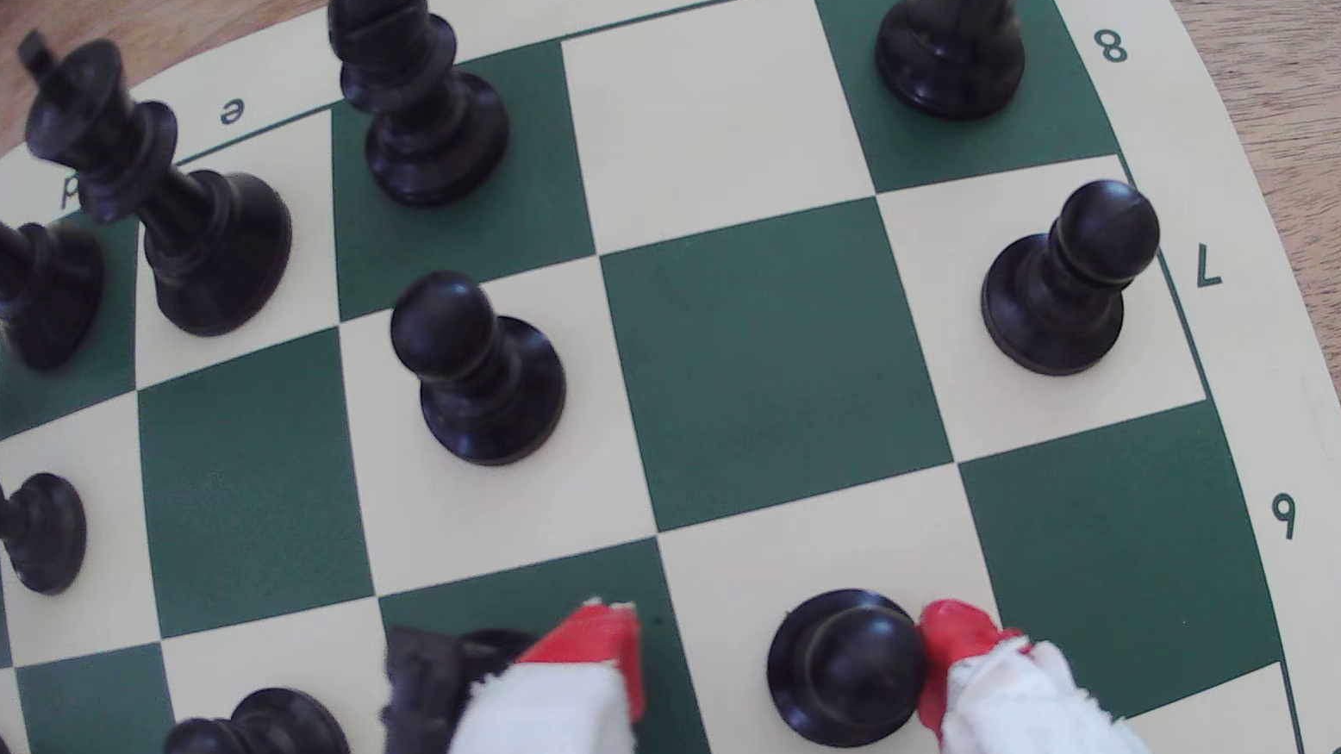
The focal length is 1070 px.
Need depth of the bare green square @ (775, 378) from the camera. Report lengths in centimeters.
It's about 13.2 centimeters away.
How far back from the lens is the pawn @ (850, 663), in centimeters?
10.3 centimeters from the camera.
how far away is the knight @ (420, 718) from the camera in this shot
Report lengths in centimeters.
It's roughly 9.7 centimeters from the lens.
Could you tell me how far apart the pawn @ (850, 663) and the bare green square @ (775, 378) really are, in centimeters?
About 4.3 centimeters.
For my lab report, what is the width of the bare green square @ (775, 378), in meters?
It's about 0.037 meters across.
